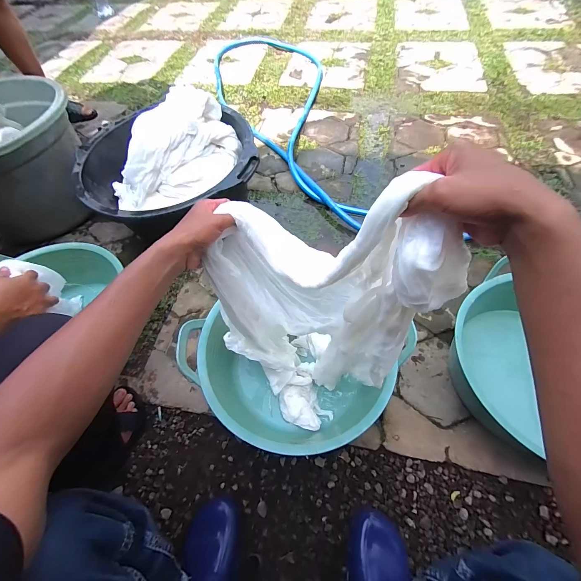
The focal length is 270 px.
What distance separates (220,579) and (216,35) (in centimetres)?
248.6

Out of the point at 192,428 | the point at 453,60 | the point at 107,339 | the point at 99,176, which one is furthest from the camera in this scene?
the point at 453,60

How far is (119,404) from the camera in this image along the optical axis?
0.637 m

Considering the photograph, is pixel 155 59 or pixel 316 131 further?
pixel 155 59

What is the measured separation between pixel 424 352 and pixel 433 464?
247 mm

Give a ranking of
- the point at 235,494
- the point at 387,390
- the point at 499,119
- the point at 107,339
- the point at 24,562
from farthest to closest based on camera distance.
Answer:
the point at 499,119
the point at 235,494
the point at 387,390
the point at 107,339
the point at 24,562

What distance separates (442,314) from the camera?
0.745 metres

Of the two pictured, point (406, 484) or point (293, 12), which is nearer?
point (406, 484)

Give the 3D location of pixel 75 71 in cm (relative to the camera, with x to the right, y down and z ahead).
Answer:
(-120.3, -121.8, 156.7)

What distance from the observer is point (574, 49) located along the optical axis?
55.17 inches

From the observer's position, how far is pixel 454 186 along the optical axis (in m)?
0.203

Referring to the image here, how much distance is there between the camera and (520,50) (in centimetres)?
146.1

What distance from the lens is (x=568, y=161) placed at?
1007mm

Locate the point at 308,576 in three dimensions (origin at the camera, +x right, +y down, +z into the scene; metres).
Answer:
(0.035, 0.548, 0.508)

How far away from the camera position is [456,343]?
55.9 cm

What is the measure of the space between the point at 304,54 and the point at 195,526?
6.852ft

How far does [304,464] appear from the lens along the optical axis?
0.594m

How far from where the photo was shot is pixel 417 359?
26.93 inches

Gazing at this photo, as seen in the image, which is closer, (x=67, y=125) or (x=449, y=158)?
(x=449, y=158)

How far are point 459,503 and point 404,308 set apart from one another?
1.650 feet

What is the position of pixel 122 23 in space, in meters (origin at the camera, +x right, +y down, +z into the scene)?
(-1.136, -1.804, 1.911)

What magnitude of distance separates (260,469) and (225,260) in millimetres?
476

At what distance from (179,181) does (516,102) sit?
58.66 inches
